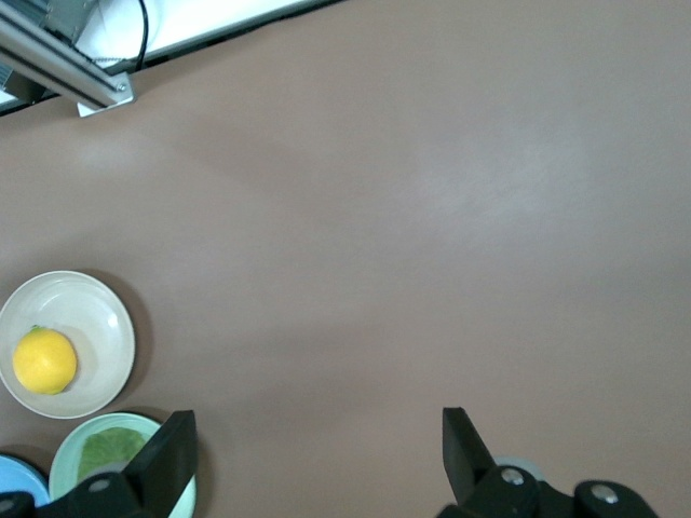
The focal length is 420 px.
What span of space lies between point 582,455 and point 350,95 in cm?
54.1

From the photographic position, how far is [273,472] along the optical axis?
0.548 m

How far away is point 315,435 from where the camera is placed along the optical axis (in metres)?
0.543

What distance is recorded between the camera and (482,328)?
0.526 m

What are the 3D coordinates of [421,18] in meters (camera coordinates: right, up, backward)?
(0.094, 0.311, -0.532)

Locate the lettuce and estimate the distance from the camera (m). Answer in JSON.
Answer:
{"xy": [113, 449], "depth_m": 0.540}

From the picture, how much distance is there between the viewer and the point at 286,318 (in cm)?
54.7

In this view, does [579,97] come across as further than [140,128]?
No

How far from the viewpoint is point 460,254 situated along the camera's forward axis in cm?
52.8

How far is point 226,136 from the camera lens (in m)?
0.554

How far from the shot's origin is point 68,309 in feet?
1.856

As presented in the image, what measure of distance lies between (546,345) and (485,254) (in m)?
0.137

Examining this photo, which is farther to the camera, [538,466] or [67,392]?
[67,392]

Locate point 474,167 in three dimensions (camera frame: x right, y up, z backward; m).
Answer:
(0.160, 0.117, -0.527)

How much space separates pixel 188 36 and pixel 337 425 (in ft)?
1.818

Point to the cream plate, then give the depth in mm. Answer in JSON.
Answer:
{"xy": [97, 313], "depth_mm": 563}

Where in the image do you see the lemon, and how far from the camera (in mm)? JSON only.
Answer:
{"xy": [44, 362], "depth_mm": 525}

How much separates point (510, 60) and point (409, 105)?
0.448 ft

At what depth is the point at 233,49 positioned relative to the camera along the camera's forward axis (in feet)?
1.813

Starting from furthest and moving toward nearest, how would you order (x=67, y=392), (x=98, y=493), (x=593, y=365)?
(x=67, y=392)
(x=593, y=365)
(x=98, y=493)
